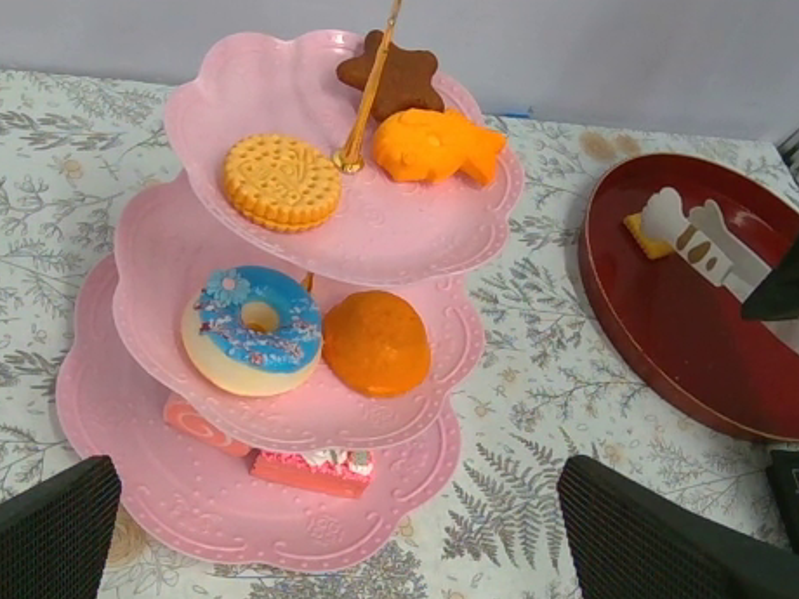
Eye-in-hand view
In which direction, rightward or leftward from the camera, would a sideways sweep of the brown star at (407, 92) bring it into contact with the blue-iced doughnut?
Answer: leftward
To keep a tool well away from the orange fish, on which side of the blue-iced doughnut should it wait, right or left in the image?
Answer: left
